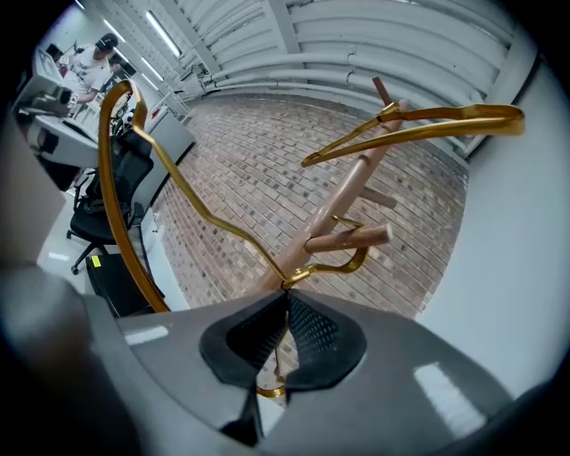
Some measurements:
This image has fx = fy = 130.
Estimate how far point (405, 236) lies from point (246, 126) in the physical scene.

1606 mm

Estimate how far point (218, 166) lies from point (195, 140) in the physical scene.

831 mm

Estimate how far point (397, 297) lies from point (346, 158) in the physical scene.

853 mm

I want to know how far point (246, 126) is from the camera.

1162 mm

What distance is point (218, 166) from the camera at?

1086 mm

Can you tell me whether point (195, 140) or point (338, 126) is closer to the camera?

Point (338, 126)

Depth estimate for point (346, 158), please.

779 mm

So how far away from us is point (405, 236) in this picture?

574 mm

